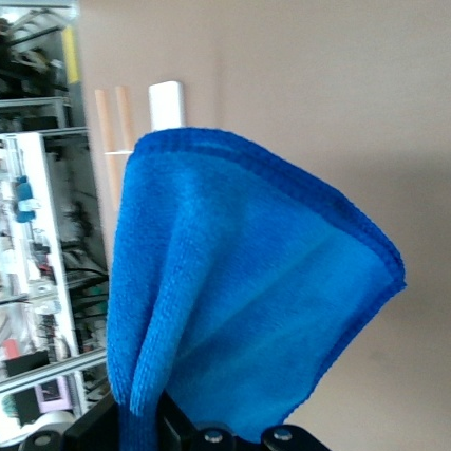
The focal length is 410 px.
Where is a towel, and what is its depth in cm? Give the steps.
Pixel: (249, 269)
Endpoints: (109, 317), (371, 317)
Span in pixels = 371 - 109 = 262 px
True span ~ 9.9 cm
Distance = focal length * true span / span in pixels = 410 * 9.9 / 262 = 15.5 cm
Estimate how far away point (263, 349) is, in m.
0.157
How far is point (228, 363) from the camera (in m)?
0.155
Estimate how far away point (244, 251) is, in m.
0.143
